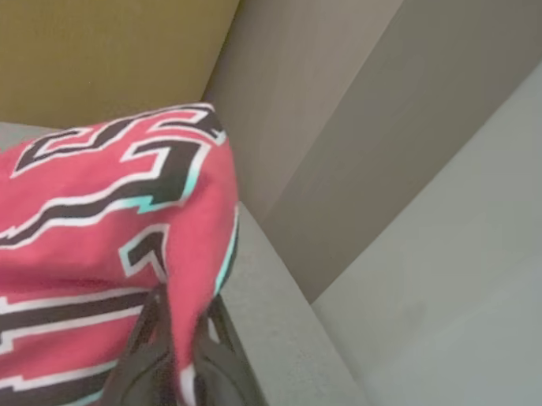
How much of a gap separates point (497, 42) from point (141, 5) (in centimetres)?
33.9

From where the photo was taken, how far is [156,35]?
416 mm

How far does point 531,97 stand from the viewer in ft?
1.643

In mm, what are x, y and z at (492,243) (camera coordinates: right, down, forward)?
(249, 50, 506)

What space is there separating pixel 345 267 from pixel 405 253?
8.7 cm

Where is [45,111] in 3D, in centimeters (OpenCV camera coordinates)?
(-24.2, -10.3, 39.8)

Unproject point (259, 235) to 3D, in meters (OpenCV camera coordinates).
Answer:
(-0.012, 0.033, 0.410)

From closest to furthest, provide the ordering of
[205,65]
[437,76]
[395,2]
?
1. [395,2]
2. [437,76]
3. [205,65]

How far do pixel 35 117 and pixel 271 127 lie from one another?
25.7cm

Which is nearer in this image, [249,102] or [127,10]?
[127,10]

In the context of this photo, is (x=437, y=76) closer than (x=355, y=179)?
Yes

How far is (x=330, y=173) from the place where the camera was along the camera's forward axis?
0.449m

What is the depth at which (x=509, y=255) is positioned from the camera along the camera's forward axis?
1.613 ft

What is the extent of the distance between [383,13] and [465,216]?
0.279 metres

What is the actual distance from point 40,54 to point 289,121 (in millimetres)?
257

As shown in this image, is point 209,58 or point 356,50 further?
point 209,58

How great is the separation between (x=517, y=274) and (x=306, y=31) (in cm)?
33.9

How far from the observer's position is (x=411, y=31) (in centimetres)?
37.2

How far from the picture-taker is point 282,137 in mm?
435

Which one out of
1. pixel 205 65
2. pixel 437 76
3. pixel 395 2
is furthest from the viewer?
pixel 205 65

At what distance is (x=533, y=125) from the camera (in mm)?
498

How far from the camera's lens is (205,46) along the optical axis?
0.461m

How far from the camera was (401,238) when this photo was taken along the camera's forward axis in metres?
0.579
